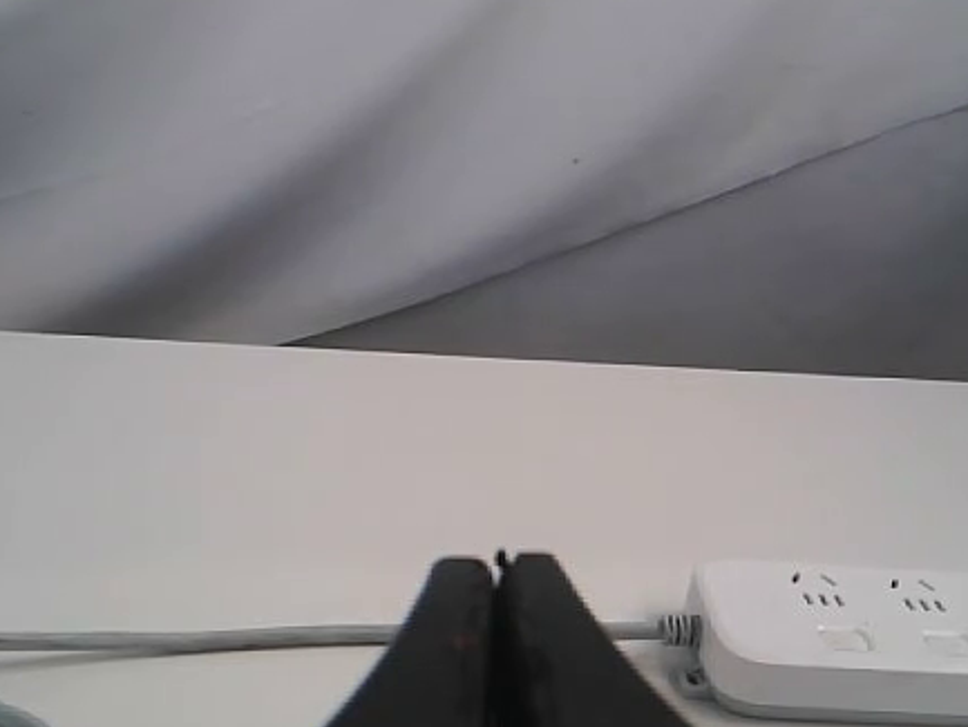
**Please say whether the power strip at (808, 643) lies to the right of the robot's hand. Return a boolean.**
true

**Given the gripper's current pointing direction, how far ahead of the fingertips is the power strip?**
25.5 cm

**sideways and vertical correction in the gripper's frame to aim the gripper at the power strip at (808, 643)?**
right by 12.0 cm; down by 16.5 cm

